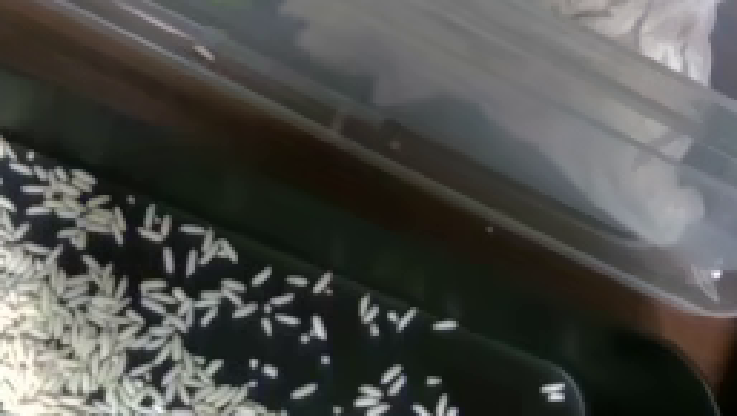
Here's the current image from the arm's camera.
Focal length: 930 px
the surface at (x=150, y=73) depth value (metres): 0.234
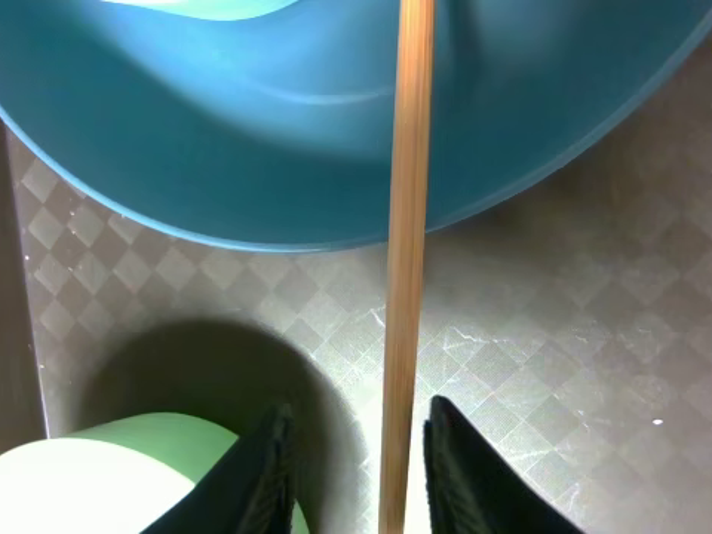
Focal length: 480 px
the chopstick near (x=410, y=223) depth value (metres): 0.094
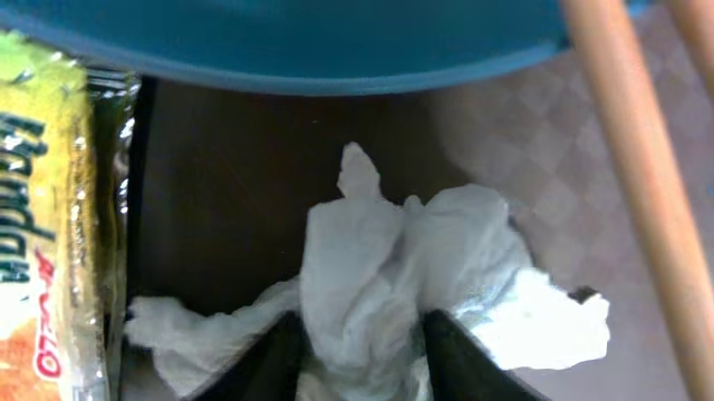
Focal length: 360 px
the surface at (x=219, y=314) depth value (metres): 0.091
